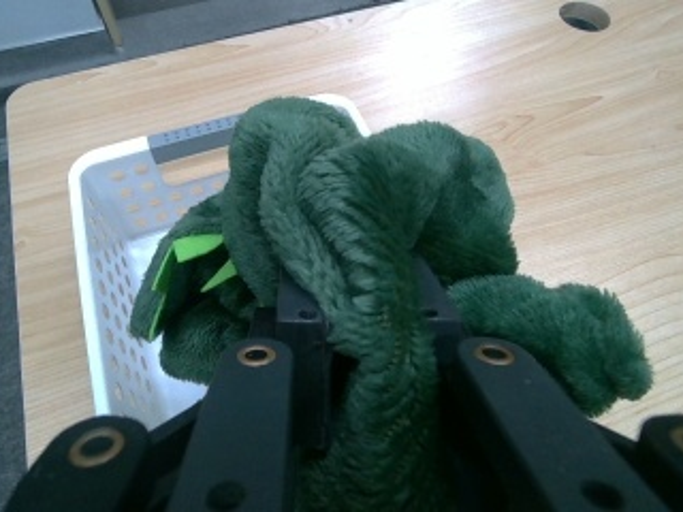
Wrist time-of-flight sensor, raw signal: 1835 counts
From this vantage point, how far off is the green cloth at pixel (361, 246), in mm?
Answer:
81 millimeters
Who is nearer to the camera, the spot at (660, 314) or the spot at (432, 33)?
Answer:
the spot at (660, 314)
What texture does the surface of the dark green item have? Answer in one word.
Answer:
Fuzzy
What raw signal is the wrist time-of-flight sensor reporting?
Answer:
The wrist time-of-flight sensor is reporting a raw signal of 1835 counts.
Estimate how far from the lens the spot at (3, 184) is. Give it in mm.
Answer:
1029 millimeters
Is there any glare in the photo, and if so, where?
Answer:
Yes, there is a bright patch of glare on the tabletop near the top of the photo.
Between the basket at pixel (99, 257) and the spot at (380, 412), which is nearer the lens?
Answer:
the spot at (380, 412)
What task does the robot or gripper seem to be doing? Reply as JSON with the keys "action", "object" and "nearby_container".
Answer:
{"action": "holding or moving", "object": "fuzzy dark green item", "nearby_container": "white plastic basket"}
